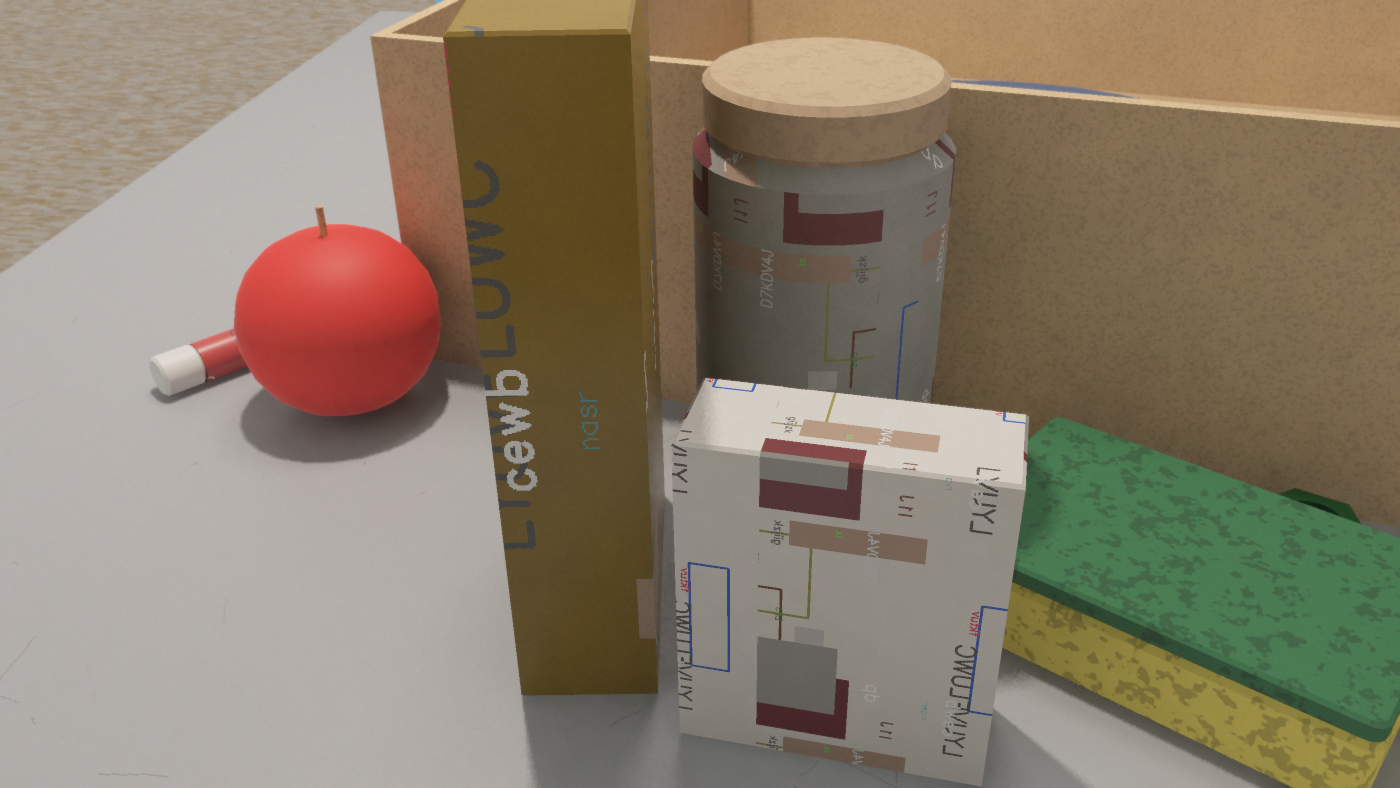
Of the surface at column 1214, row 674 and the surface at column 626, row 97, the camera is closer to the surface at column 626, row 97.
The distance separating the surface at column 247, row 188 and the jar at pixel column 822, row 217 is roughly 16.2 inches.
The estimated depth of the box at pixel column 567, row 326 from the camera is 10.3 inches.
